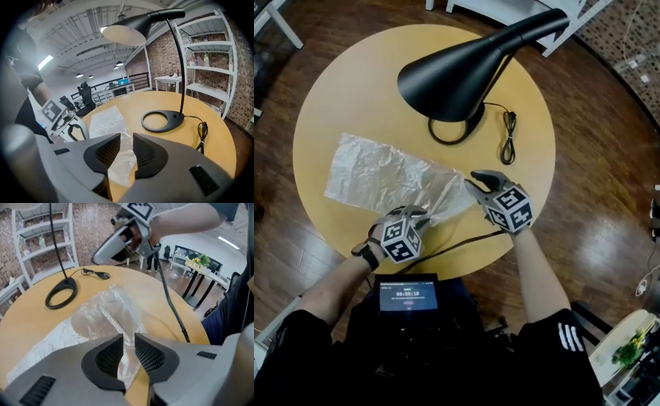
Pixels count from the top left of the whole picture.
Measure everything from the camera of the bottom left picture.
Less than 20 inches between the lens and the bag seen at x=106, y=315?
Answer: Yes.
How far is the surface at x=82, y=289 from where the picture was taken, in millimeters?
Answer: 278
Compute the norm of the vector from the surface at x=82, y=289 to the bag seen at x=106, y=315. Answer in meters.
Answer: 0.182
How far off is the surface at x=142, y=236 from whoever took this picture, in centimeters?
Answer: 11.2
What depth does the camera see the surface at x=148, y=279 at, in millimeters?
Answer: 354
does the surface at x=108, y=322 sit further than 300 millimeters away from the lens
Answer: No.
